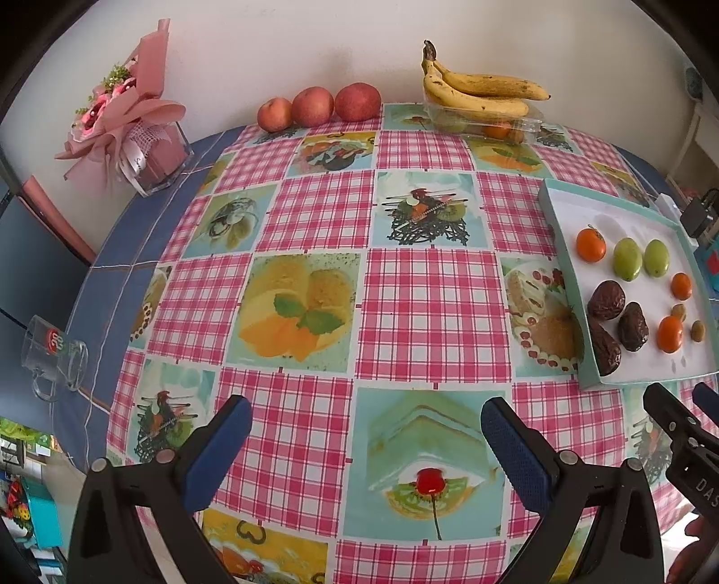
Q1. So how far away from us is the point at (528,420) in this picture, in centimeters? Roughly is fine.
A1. 17 centimeters.

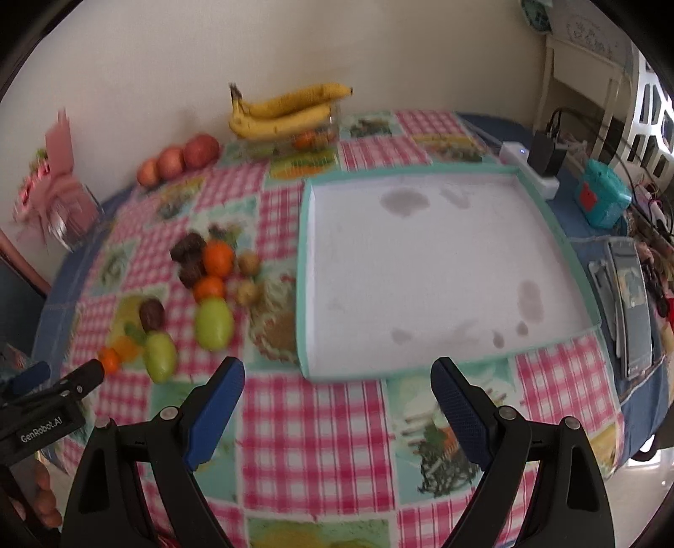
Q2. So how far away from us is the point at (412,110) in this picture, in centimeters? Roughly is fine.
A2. 43 centimeters.

